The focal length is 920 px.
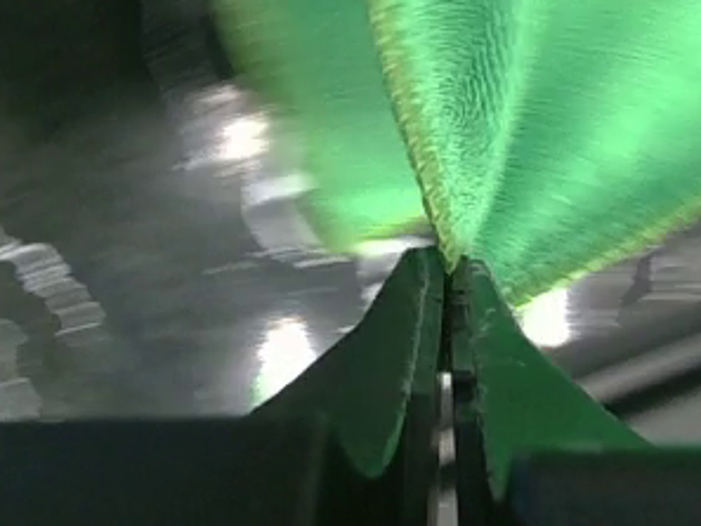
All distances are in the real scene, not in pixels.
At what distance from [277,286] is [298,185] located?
0.98 inches

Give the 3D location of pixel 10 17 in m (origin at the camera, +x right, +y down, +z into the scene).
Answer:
(-0.058, -0.042, 0.161)

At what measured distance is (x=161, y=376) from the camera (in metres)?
0.210

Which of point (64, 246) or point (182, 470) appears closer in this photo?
point (182, 470)

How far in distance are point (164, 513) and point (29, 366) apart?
173 mm

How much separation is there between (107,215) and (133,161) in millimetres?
12

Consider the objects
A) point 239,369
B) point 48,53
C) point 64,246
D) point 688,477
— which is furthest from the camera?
point 239,369

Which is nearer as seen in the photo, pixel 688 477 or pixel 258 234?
pixel 688 477

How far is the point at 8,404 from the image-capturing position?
0.201 meters

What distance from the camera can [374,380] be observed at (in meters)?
0.095

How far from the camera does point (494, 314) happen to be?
115mm

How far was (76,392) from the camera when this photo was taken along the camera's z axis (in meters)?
0.205

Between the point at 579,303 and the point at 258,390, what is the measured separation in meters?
0.087

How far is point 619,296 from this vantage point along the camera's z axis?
0.818 ft

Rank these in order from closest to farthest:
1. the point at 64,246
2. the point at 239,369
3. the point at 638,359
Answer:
the point at 64,246 → the point at 239,369 → the point at 638,359

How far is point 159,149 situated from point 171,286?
0.031 m

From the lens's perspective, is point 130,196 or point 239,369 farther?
point 239,369

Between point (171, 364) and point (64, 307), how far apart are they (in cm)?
2.7

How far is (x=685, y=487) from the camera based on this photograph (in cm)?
3.3

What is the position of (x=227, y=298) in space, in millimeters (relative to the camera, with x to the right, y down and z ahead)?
(-26, 7, 205)

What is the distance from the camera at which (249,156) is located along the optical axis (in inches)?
7.46

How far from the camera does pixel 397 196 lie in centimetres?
20.6

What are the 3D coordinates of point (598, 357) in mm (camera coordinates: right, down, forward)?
(71, 27, 259)
